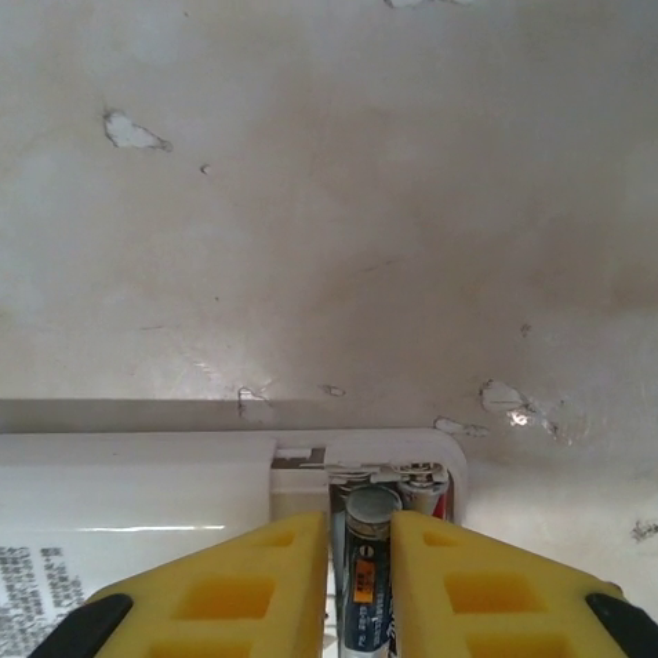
If the dark cylindrical battery seen at (366, 584) were spun around to face directly away from the face-down white plastic remote seen at (93, 506), which side of the picture would it be facing, right or left?
Answer:
right
If the photo were rotated 90 degrees clockwise, would the face-down white plastic remote seen at (93, 506) appear below or above the dark cylindrical battery seen at (366, 584)?
Answer:
above
